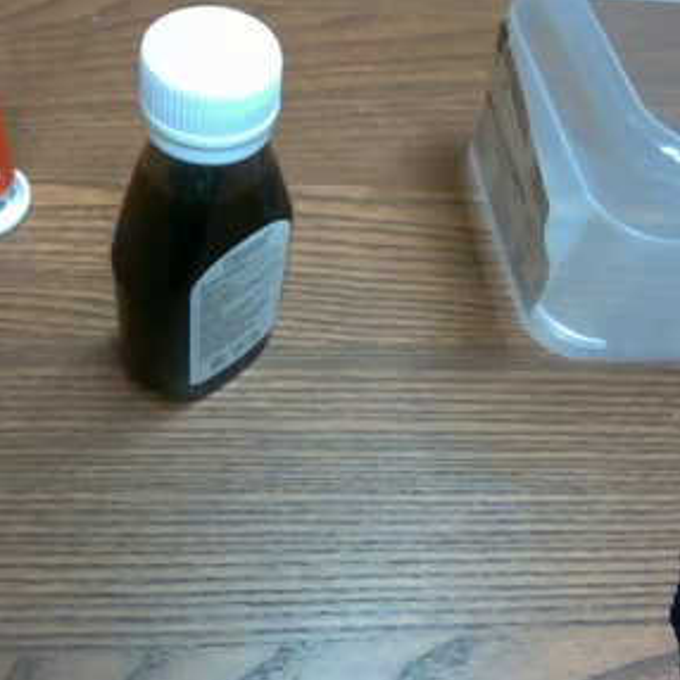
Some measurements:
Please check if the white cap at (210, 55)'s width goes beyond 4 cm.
Nope.
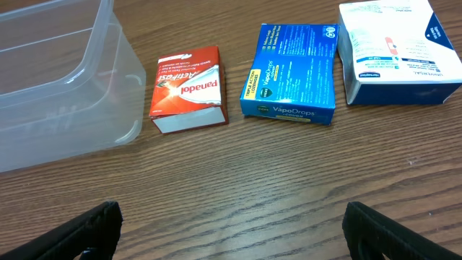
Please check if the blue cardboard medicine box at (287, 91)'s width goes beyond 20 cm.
Nope.
